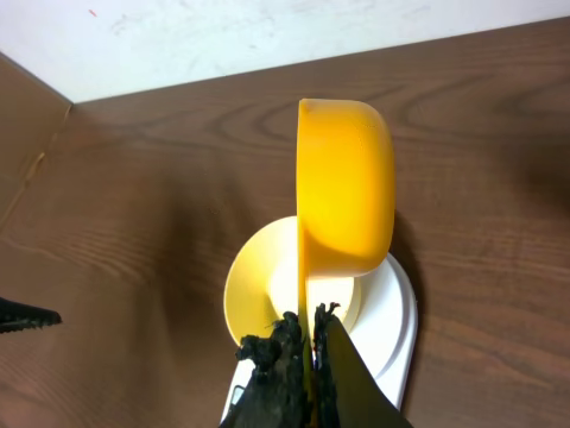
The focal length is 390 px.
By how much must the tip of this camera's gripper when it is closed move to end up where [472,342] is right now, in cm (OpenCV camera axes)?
(14.3, 6.6, 19.9)

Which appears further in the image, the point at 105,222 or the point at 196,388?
the point at 105,222

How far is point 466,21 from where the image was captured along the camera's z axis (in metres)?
0.41

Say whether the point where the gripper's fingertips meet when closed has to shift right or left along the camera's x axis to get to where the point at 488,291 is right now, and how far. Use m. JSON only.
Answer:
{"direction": "right", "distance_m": 0.161}

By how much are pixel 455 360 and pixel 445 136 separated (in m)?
0.21

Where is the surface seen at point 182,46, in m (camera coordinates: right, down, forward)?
(-0.158, -0.259, 0.599)

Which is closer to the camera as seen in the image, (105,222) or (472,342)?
(472,342)

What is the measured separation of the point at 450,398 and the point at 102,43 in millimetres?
710

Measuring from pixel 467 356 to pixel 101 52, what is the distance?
720 mm

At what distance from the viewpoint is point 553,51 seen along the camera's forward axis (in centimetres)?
36.1

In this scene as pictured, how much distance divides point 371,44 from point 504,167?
0.785 ft

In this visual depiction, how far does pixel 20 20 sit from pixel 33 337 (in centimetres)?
52.8

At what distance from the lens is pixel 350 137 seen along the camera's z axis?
10.6 cm

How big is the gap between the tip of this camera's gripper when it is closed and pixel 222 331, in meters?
0.34

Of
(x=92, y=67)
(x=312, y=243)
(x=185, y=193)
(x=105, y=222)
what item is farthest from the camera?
(x=92, y=67)

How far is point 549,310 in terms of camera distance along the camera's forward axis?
277mm

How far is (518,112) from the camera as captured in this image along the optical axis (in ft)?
1.16

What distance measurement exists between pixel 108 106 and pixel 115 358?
0.53 meters

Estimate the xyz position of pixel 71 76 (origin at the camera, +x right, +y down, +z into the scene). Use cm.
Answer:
(-43.4, -28.0, 79.4)

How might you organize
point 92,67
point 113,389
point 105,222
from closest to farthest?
point 113,389
point 105,222
point 92,67

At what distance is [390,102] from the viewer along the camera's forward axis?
1.427 ft

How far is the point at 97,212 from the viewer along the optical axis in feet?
2.12

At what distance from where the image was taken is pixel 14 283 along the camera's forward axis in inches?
26.95

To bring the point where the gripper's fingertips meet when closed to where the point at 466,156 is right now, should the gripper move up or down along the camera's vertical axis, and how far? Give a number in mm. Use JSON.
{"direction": "up", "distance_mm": 89}

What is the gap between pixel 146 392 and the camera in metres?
0.43

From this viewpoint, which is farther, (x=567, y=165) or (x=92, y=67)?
(x=92, y=67)

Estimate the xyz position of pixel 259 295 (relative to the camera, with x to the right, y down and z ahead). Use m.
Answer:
(-0.022, 0.073, 0.348)
